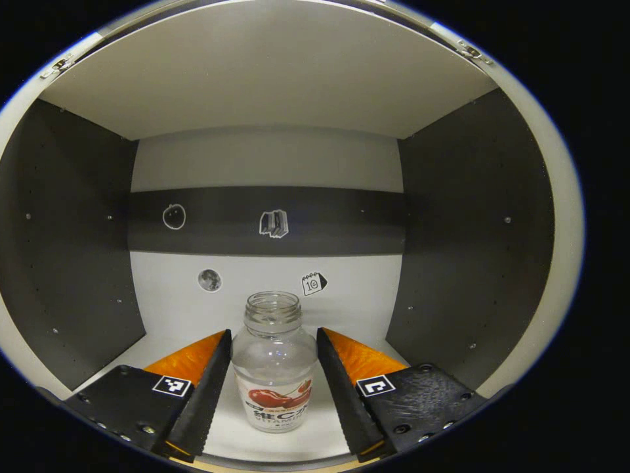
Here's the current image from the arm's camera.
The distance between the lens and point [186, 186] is 10.3 inches.
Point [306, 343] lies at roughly 4.8 inches from the camera.
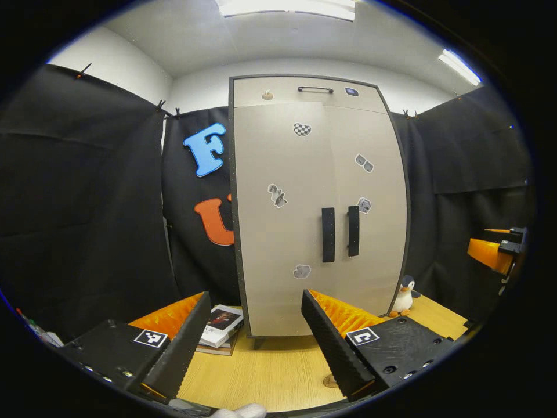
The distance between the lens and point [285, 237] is 17.6 inches.
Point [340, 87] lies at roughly 18.2 inches from the camera.
